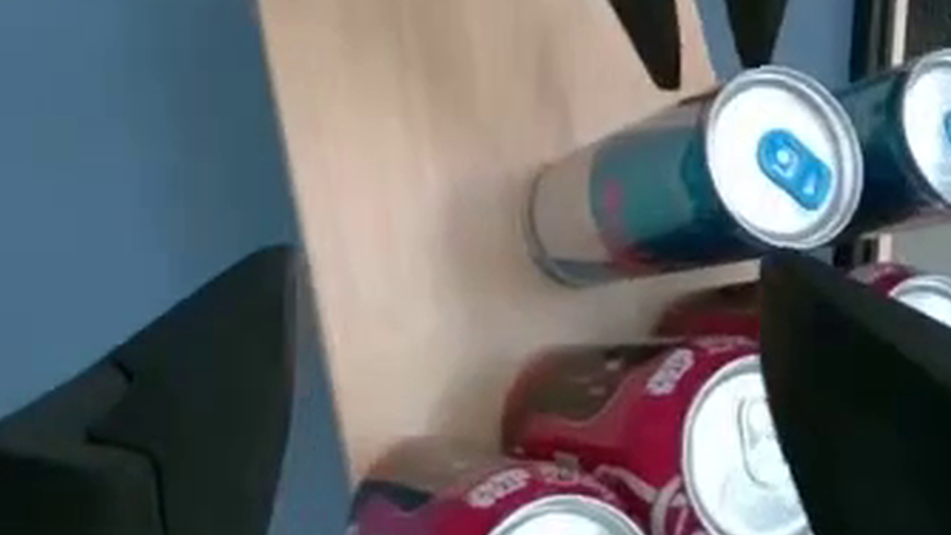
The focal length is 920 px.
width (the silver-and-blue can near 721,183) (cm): 4.9
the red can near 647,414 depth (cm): 25.0
